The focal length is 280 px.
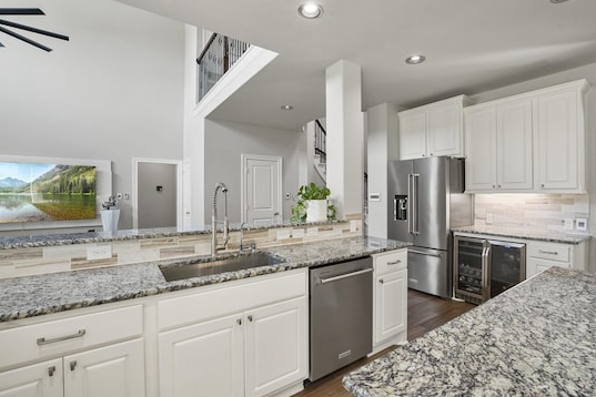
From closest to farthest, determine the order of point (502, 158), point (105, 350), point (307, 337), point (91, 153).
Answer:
point (105, 350)
point (307, 337)
point (502, 158)
point (91, 153)

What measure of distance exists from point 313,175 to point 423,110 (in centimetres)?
334

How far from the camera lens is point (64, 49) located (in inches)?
204

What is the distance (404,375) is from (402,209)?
338 cm

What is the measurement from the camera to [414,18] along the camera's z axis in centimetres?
207

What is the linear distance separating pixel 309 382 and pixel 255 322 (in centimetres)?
74

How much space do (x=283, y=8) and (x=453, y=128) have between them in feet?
8.76

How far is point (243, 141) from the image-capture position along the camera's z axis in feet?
17.5

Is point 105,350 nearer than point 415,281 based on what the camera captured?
Yes

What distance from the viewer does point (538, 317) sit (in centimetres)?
94

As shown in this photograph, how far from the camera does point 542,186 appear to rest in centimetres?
289

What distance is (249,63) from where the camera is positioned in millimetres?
3236

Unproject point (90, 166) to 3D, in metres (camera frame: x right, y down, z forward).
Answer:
(-3.69, -0.58, 5.28)

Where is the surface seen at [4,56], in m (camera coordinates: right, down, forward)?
(-4.71, -2.32, 4.78)

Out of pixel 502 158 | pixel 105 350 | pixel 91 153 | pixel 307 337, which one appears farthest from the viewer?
pixel 91 153

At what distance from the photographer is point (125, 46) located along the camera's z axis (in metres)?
5.69

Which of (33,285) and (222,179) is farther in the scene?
(222,179)

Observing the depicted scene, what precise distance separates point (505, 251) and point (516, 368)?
113 inches

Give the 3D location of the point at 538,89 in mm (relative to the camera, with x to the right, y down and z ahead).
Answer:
(2767, -1255, 3044)

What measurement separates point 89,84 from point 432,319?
21.9 ft

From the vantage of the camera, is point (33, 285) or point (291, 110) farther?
point (291, 110)

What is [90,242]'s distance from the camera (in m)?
1.79

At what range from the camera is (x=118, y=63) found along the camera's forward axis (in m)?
5.61
